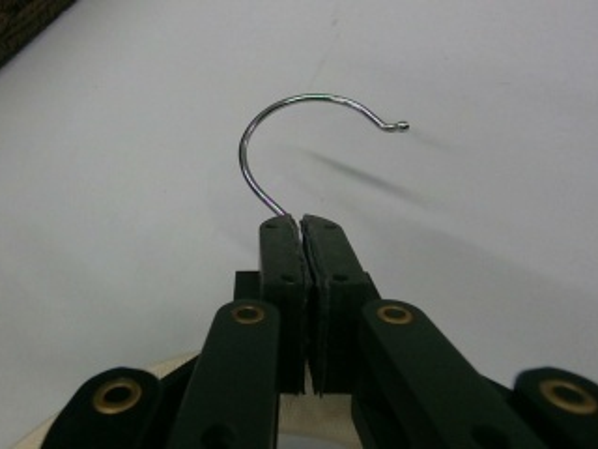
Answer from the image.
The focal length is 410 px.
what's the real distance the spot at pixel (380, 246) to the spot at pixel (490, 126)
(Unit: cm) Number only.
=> 6.5
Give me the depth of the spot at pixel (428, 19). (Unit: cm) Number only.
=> 19.0
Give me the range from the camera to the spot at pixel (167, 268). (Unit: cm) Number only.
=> 14.9
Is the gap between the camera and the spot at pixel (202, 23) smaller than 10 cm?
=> No.
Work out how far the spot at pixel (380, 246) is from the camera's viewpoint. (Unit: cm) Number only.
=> 14.3
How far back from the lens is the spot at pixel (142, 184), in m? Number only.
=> 0.170
